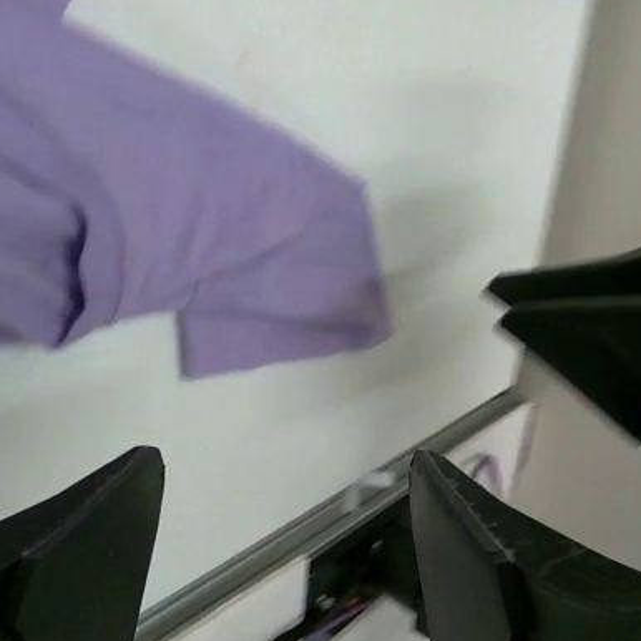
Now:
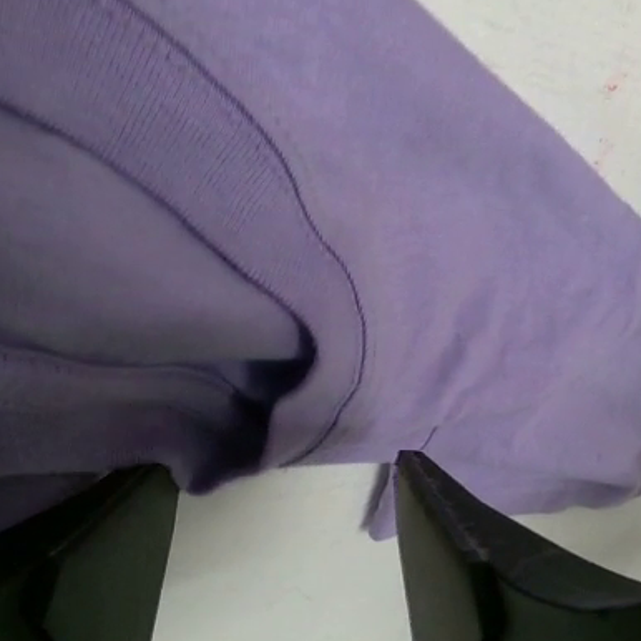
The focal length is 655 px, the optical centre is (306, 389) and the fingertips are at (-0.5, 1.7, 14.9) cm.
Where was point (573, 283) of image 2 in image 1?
[254, 179]
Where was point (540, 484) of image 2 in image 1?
[304, 331]
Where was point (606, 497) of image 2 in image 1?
[362, 338]
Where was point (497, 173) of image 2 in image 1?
[176, 115]
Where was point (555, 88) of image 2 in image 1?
[206, 66]
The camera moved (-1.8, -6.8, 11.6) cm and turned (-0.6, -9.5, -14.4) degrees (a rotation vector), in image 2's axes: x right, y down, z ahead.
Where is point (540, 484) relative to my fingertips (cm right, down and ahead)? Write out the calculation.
Match in image 1: (304, 331)
Lens distortion: small
Corrected for the turn = (304, 331) rotated by (0.6, 9.5, 14.4) degrees = (428, 338)
Parallax in y = 338 − 484 = -146 px
Pixels from centre = 338 − 389 = -51 px
Depth = (focal length × move down − pixels from centre × move ahead) / parallax = (655 × (-6.8) − (-51) × 11.6) / (-146) = (-4454 − (-591.6)) / (-146) = -3862.4 / (-146) = 26.5 cm
Right of the camera = (x − centre x) × depth / focal length = (540 − 306) × 26.5 / 655 = 9.5 cm
Down from the camera = (y − centre y) × depth / focal length = (484 − 389) × 26.5 / 655 = 3.8 cm
From the fingertips = (right, down, depth) − fingertips = (9.5, 3.8, 26.5) − (-0.5, 1.7, 14.9) = (10.0, 2.1, 11.6) cm
Between the fingers? no
